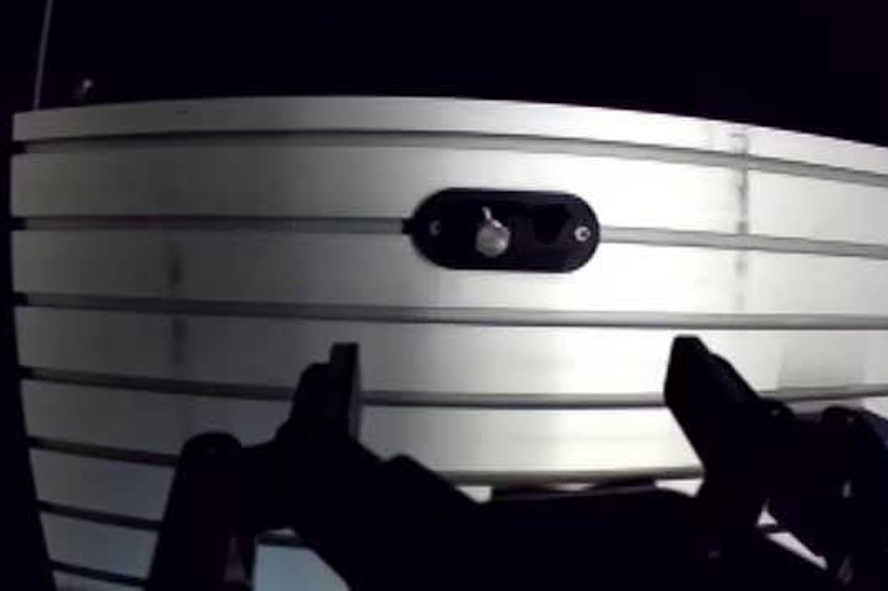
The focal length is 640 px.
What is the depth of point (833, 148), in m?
0.348
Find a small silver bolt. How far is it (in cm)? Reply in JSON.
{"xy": [493, 232], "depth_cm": 30.5}
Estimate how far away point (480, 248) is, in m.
0.309
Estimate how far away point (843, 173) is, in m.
0.356
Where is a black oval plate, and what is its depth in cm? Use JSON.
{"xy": [444, 245], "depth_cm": 35.0}
